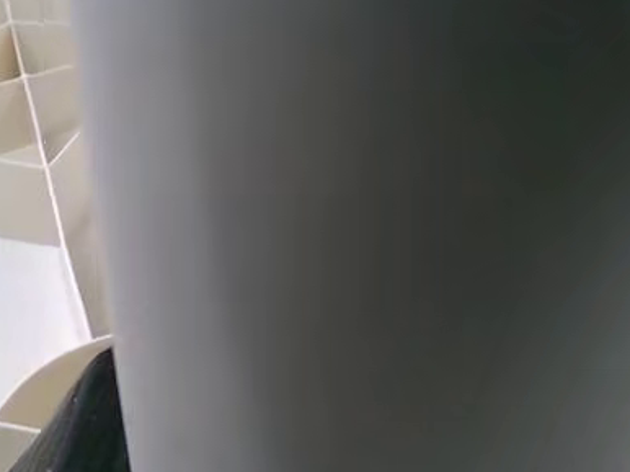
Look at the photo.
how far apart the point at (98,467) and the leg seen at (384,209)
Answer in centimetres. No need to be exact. As the crow flies, the point at (98,467) to the leg seen at (384,209) is 4 centimetres.
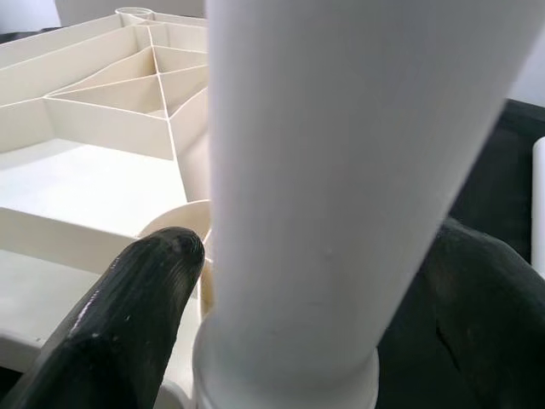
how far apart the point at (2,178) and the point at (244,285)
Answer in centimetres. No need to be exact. As the crow flies, the point at (2,178) to the point at (244,285) is 21 centimetres.
